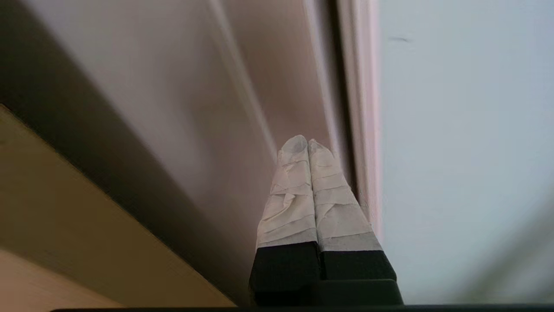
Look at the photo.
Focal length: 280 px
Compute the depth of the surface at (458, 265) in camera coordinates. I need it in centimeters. I'd say 42.6 centimeters.
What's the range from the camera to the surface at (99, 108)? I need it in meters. I'd say 0.187 meters.
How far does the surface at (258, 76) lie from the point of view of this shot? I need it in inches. Close to 7.0 inches.
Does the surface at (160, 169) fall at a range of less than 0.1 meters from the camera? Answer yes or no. No
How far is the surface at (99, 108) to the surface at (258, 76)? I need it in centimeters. Approximately 10.9 centimeters.
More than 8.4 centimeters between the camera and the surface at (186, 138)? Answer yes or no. Yes
